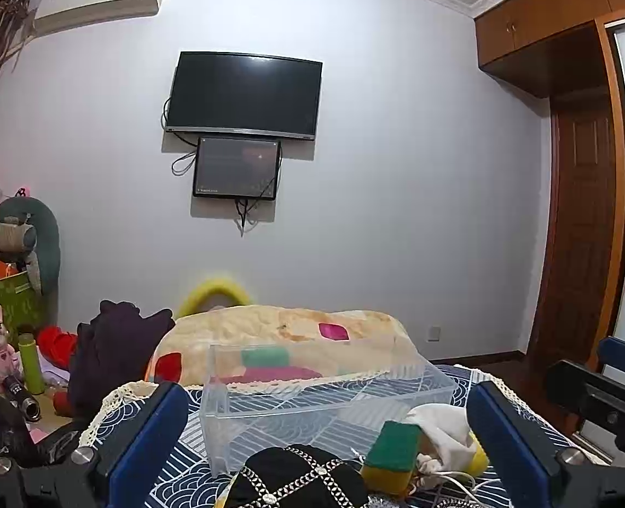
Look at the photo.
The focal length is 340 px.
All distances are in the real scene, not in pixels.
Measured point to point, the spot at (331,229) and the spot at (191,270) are 0.74 m apart.
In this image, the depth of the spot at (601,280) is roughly 1.49 m.
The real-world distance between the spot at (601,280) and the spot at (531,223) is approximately 0.69 m.
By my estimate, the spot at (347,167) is 1.70 m from the camera.
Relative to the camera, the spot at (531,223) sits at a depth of 2.05 m.
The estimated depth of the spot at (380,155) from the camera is 1.73 m.
